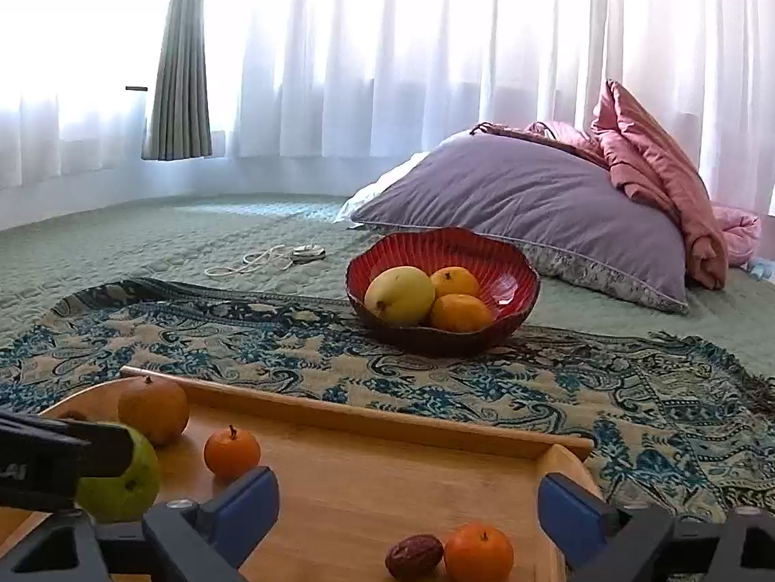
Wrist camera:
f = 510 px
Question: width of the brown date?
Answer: About 3.0 centimetres.

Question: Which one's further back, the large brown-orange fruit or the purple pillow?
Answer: The purple pillow is further.

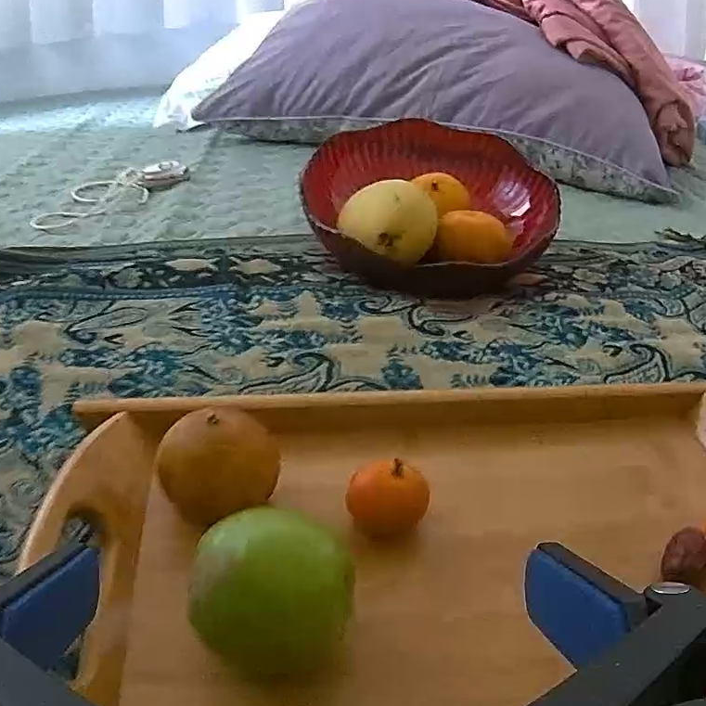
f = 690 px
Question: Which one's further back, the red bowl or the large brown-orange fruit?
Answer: The red bowl is further.

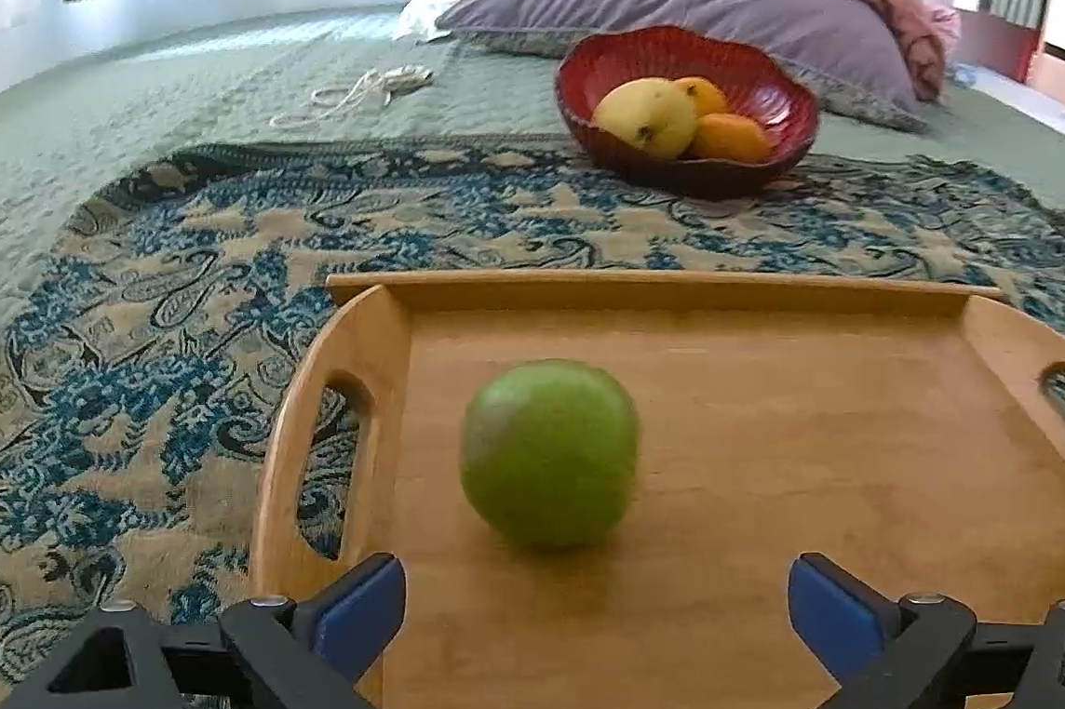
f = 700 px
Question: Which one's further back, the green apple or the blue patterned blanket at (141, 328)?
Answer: The blue patterned blanket is further.

